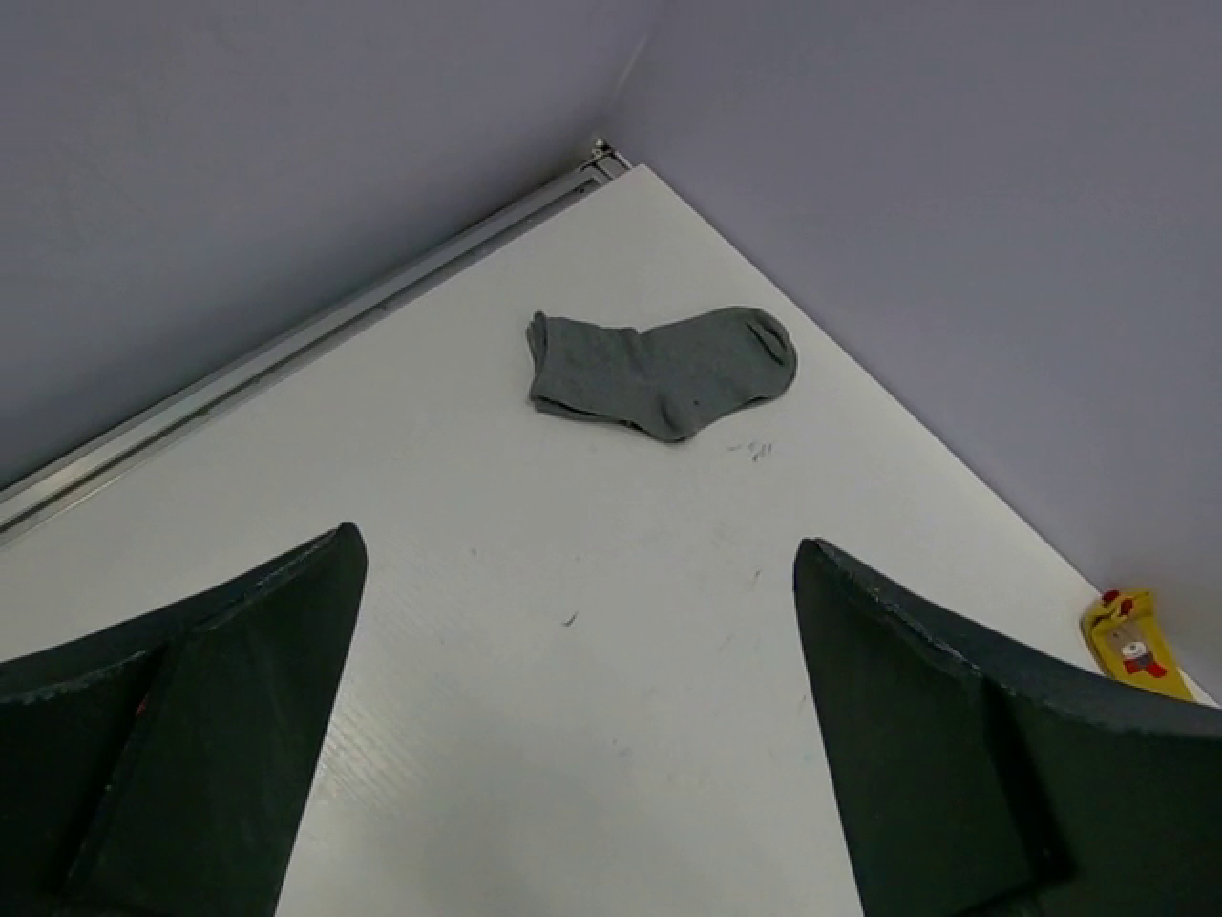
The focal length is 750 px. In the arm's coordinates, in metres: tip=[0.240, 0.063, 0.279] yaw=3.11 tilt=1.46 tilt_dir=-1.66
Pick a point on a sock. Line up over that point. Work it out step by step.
Sock: at (669, 381)
Where the gripper would land: (350, 770)
Error right in the picture ≈ 0.172 m
Error up in the picture ≈ 0.282 m
Picture right, in the arm's axes = (cos(yaw), sin(yaw)) = (cos(3.11), sin(3.11)) = (-1.000, 0.032)
Picture up, in the arm's axes = (-sin(yaw), cos(yaw)) = (-0.032, -1.000)
Move = error right × picture right + error up × picture up = 0.172 × (-1.000, 0.032) + 0.282 × (-0.032, -1.000) = (-0.181, -0.276) m
Target = tip + move = (0.240, 0.063) + (-0.181, -0.276) = (0.059, -0.213) m
Distance to move = √((-0.181)² + (-0.276)²) = 0.330 m
Lined up to begin with (within 0.02 m)? 0.330 ≥ 0.02, so no
